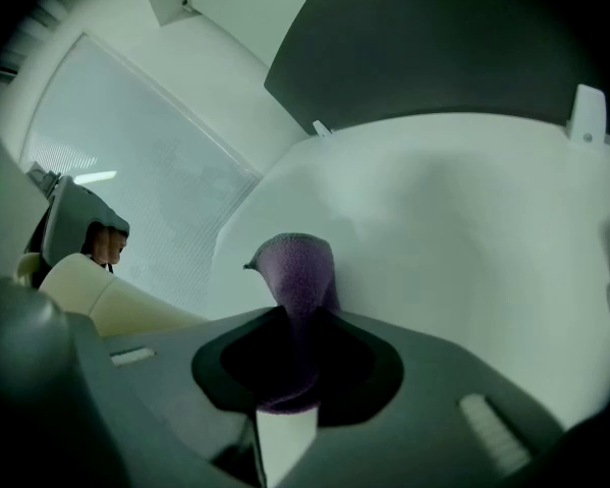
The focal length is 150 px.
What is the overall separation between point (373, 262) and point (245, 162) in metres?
0.781

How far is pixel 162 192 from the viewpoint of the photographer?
0.583m

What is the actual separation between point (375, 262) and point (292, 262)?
0.082 metres

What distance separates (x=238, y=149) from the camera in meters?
0.635

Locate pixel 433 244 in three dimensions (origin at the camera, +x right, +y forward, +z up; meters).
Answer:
(0.107, 0.107, -0.001)

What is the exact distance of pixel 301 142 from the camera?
1.964 feet

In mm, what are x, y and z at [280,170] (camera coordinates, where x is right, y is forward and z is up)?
(-96, 561, 288)

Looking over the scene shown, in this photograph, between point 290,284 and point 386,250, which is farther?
point 386,250

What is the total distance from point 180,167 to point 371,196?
0.862 meters

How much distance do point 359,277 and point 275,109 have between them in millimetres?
847

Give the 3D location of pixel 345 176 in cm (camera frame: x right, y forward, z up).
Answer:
(6.9, 24.2, 11.3)

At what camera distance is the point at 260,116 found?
0.589 m

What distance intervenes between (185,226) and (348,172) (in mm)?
842

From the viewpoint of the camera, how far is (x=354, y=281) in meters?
0.142

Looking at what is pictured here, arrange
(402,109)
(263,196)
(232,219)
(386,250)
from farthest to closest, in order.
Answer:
(232,219)
(263,196)
(402,109)
(386,250)

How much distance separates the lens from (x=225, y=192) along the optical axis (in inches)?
28.32

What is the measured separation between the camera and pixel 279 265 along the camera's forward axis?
0.105 m

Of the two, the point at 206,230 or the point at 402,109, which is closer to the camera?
the point at 402,109

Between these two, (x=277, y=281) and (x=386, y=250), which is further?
(x=386, y=250)

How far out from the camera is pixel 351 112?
0.877 ft

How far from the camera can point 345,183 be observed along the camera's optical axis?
231mm

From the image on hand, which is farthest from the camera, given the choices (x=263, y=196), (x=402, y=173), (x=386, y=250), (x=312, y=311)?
(x=263, y=196)

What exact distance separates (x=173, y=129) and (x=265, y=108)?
0.460m
